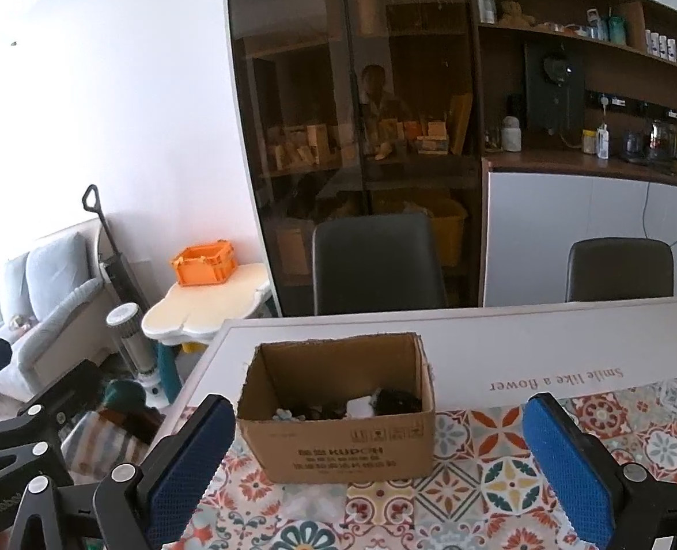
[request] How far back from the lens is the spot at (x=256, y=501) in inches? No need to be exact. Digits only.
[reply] 17
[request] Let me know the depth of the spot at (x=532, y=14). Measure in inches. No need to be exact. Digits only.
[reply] 40
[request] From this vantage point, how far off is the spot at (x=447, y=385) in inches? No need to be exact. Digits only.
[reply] 23
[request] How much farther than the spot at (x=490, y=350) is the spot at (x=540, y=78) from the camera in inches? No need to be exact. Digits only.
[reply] 19
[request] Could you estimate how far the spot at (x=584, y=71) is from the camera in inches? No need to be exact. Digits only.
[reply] 41
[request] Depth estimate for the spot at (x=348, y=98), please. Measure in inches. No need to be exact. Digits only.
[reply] 45
